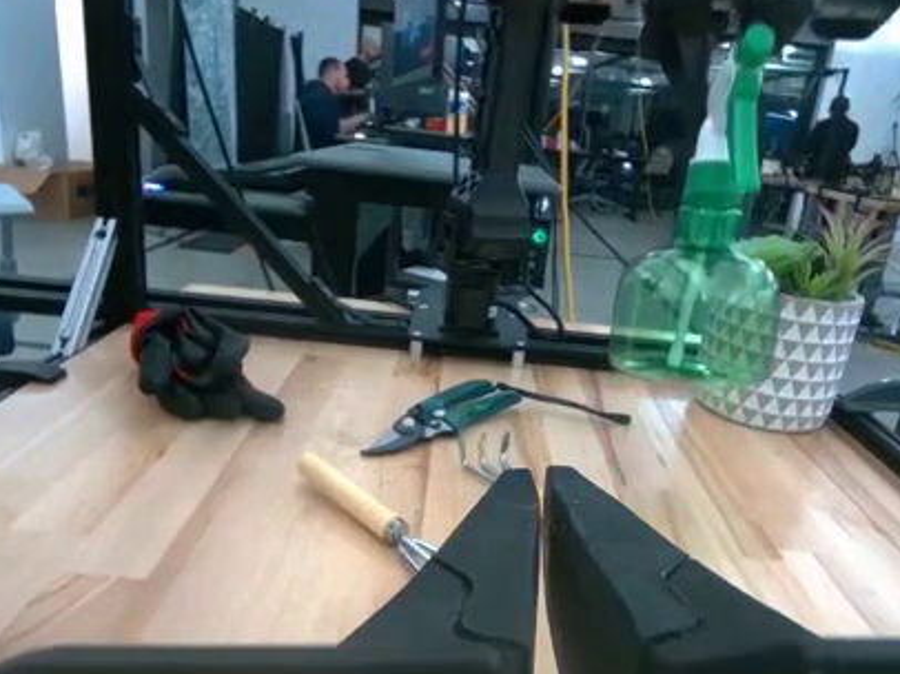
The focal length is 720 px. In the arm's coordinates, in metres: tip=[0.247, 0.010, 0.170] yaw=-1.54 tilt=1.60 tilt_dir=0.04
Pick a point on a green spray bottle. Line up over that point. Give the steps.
Green spray bottle: pixel (697, 293)
Going straight down, the gripper lands: below the image
Offset right in the image ≈ 0.096 m
Offset up in the image ≈ 0.238 m
Image right, in the arm's axes = (cos(yaw), sin(yaw)) = (cos(-1.54), sin(-1.54)) = (0.031, -1.000)
Image up, in the arm's axes = (-sin(yaw), cos(yaw)) = (1.000, 0.031)
Move = offset right · image right + offset up · image up = 0.096 · (0.031, -1.000) + 0.238 · (1.000, 0.031) = (0.241, -0.089) m
Target = tip + move = (0.247, 0.010) + (0.241, -0.089) = (0.488, -0.079) m
Distance to move = √(0.241² + (-0.089)²) = 0.257 m
Already lined up (within 0.02 m)? 0.257 ≥ 0.02, so no
